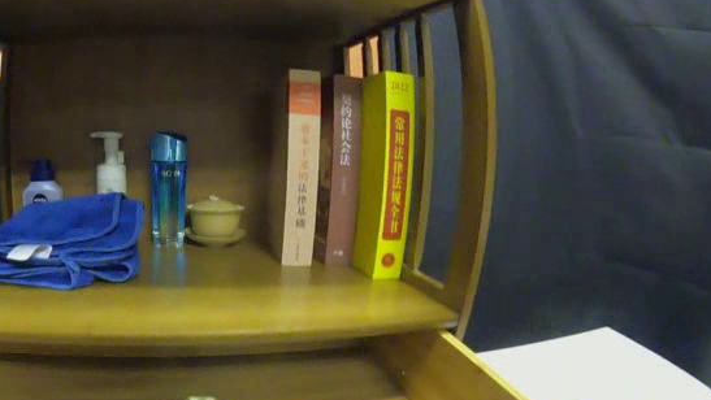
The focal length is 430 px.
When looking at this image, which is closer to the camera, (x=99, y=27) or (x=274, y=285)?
(x=274, y=285)

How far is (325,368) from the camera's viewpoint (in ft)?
1.60

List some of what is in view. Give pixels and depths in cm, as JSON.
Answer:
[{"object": "smooth wooden countertop", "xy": [242, 301], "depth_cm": 38.6}, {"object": "folded blue towel", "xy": [60, 240], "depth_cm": 36.0}]

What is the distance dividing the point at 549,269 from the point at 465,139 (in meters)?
1.21

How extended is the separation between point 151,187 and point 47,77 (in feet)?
0.89

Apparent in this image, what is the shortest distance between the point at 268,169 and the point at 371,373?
0.39 meters

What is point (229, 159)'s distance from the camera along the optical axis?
65.5 cm

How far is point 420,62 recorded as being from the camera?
49.4 cm

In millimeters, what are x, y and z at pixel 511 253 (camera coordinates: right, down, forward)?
(520, 170, 1309)

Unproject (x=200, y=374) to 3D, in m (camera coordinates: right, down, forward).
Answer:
(-0.165, 0.229, 0.421)

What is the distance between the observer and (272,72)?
66.9cm

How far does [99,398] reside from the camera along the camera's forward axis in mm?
330

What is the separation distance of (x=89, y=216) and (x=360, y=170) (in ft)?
1.12

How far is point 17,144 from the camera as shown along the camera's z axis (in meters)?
0.50

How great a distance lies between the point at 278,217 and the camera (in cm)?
57.1

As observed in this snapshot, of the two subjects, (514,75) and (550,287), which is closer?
(514,75)

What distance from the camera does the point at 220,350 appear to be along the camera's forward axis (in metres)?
0.47

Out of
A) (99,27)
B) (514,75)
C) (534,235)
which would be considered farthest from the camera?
(534,235)
